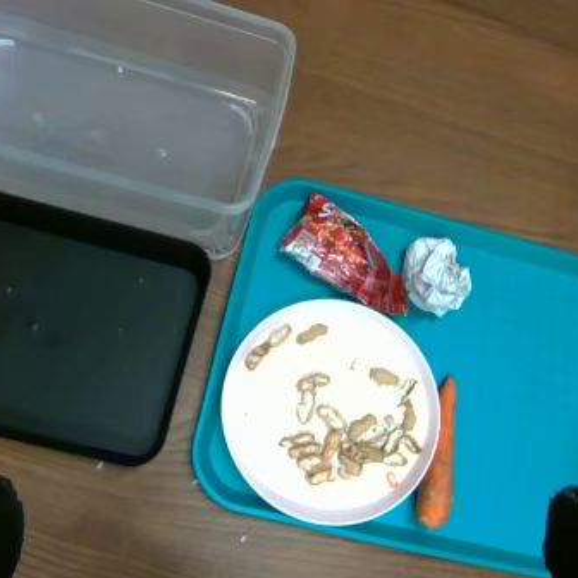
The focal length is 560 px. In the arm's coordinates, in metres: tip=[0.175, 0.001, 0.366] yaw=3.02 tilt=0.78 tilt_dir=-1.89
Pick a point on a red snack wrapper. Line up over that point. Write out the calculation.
Red snack wrapper: at (327, 241)
Going straight down, the gripper lands at: (196, 490)
Error right in the image ≈ 0.106 m
Error up in the image ≈ 0.215 m
Image right, in the arm's axes = (cos(yaw), sin(yaw)) = (cos(3.02), sin(3.02)) = (-0.993, 0.121)
Image up, in the arm's axes = (-sin(yaw), cos(yaw)) = (-0.121, -0.993)
Move = error right × image right + error up × image up = 0.106 × (-0.993, 0.121) + 0.215 × (-0.121, -0.993) = (-0.131, -0.201) m
Goal = tip + move = (0.175, 0.001) + (-0.131, -0.201) = (0.044, -0.200) m
Length of the move = √((-0.131)² + (-0.201)²) = 0.240 m
Lined up before moving (within 0.02 m)? 0.240 ≥ 0.02, so no
